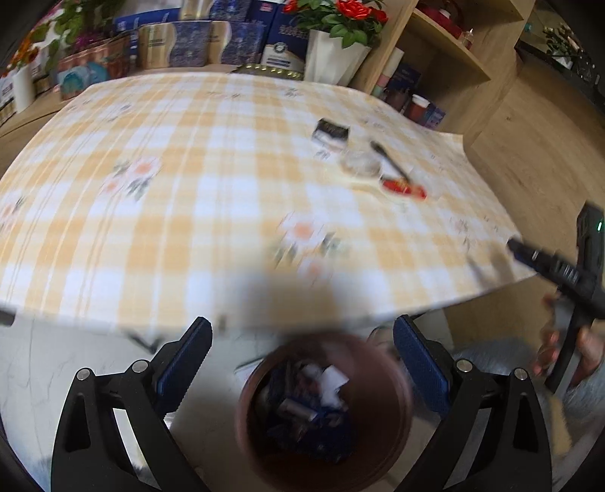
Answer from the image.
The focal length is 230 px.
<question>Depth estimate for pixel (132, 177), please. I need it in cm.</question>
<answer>17.2 cm</answer>
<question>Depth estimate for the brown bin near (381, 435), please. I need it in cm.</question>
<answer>27.9 cm</answer>
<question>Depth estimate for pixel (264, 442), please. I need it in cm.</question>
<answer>26.0 cm</answer>
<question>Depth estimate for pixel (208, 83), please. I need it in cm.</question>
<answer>34.6 cm</answer>
